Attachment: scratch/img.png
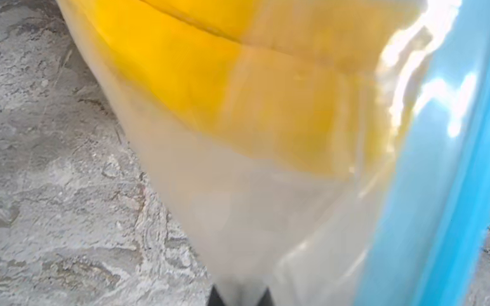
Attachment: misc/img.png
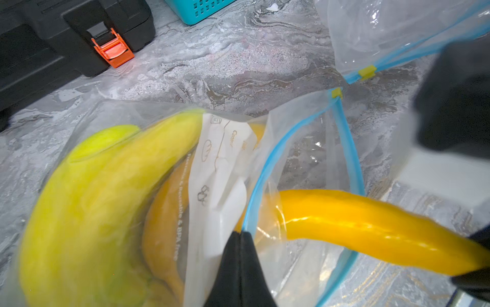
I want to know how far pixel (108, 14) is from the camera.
21.6 cm.
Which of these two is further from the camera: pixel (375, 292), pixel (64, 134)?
Pixel (64, 134).
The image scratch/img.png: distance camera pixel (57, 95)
26.7 cm.
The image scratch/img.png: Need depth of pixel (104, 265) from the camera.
25.3 cm.
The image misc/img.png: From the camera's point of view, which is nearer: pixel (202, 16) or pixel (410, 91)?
Pixel (410, 91).
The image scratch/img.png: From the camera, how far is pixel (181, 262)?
27.6 cm.
